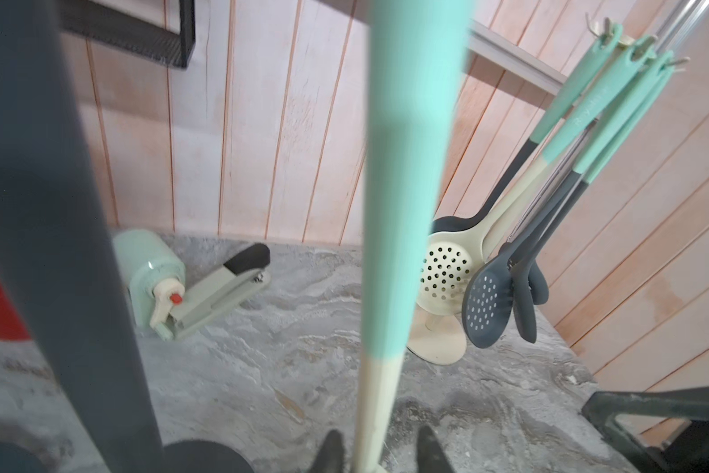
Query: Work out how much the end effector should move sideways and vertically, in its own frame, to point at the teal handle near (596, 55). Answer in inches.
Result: right by 7.4 inches, then up by 4.9 inches
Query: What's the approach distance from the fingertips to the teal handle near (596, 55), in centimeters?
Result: ~25.1 centimeters
